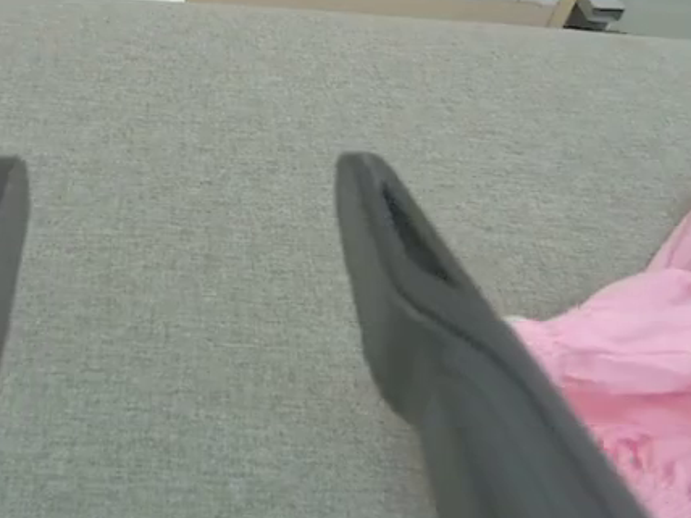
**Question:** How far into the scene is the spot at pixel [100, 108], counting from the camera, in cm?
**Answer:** 31.9 centimeters.

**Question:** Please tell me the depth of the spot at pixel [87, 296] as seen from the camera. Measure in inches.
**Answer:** 10.3 inches.

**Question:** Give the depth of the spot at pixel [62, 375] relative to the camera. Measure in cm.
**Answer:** 24.4 centimeters.

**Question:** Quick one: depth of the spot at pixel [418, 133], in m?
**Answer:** 0.351 meters.

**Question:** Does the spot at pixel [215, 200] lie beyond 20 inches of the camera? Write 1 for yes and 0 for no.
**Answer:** 0

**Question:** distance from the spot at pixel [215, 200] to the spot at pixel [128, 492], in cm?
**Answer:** 11.3 centimeters.

